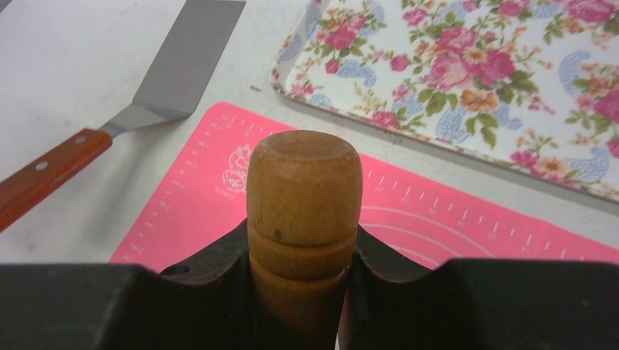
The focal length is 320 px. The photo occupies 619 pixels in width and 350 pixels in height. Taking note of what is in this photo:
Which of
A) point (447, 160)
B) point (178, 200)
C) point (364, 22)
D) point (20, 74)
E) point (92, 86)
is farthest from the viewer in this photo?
point (20, 74)

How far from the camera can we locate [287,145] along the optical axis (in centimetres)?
7.0

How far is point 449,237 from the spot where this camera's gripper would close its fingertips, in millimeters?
110

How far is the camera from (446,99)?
23.3 cm

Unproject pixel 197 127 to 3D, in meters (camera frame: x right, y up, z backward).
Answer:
(-0.095, 0.040, -0.273)

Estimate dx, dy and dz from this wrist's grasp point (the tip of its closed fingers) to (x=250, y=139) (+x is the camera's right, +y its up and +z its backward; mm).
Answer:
(-43, 47, -108)

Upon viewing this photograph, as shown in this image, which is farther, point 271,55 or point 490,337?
point 271,55

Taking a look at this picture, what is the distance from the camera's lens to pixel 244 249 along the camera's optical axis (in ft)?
0.30

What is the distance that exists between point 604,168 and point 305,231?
227mm

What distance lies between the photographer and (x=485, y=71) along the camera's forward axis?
0.769ft

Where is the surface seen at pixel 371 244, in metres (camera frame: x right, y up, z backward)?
(0.019, -0.021, -0.095)

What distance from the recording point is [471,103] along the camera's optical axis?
0.23 m

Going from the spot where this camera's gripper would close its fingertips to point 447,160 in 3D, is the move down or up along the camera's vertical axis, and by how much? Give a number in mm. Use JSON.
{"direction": "up", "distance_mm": 28}

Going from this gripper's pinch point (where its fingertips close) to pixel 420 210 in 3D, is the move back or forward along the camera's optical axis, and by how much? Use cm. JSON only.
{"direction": "forward", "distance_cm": 6.2}

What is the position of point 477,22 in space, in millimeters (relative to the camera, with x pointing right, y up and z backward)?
(136, 122, -251)

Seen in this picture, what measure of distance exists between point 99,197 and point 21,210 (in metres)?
0.08

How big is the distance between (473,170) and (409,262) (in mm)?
160

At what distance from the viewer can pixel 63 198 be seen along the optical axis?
0.900 ft

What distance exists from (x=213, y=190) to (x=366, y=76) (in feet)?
0.50

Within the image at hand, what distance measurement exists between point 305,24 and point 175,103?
0.447 ft

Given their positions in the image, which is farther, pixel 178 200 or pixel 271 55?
pixel 271 55

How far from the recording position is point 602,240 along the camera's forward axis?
0.18 m

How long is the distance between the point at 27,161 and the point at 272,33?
0.26m

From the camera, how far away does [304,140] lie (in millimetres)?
73

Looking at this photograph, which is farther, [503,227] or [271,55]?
[271,55]

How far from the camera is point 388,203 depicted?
8.56 inches

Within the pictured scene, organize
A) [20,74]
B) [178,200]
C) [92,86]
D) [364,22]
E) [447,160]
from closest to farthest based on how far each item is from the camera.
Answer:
[447,160] → [178,200] → [364,22] → [92,86] → [20,74]
